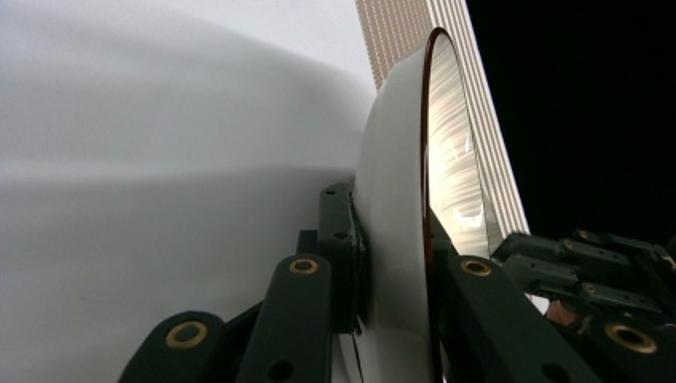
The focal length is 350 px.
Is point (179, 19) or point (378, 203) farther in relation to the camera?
point (179, 19)

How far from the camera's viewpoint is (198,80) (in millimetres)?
148

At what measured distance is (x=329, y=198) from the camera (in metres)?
0.112

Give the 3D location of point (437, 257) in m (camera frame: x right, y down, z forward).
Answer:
(0.023, 0.015, 0.081)

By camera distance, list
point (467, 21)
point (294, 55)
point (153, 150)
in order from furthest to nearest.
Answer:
point (467, 21) → point (294, 55) → point (153, 150)

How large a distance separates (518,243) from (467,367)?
0.587 ft

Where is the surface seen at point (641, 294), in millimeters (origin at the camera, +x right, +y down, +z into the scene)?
(190, 64, 215)

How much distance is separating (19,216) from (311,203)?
0.115 metres

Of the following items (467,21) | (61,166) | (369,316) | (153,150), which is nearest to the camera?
(369,316)

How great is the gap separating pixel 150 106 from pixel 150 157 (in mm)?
20

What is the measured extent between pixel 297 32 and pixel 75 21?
0.377 ft

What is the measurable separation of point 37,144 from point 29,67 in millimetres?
24

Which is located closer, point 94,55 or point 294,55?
point 94,55

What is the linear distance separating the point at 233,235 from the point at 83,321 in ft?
0.188

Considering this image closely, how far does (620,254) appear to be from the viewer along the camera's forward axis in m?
0.234

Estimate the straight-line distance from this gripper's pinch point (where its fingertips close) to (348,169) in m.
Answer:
0.101

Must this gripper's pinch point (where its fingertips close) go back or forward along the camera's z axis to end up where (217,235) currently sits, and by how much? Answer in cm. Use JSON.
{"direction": "forward", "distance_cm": 2.6}

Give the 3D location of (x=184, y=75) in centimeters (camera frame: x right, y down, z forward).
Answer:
(-6.4, -4.8, 14.4)

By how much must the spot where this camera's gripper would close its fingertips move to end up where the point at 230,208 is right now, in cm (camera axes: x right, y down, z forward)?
(-5.5, 0.0, 3.3)

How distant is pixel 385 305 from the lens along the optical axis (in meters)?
0.080

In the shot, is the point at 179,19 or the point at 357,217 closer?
the point at 357,217

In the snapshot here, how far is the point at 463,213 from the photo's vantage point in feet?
0.666

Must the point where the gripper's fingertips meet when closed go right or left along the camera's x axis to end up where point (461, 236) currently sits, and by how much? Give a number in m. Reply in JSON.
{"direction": "right", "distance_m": 0.063}

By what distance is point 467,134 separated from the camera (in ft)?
0.623

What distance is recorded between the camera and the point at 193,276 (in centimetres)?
12.9

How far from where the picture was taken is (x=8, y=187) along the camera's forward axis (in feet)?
0.314

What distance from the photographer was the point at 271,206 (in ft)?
0.535
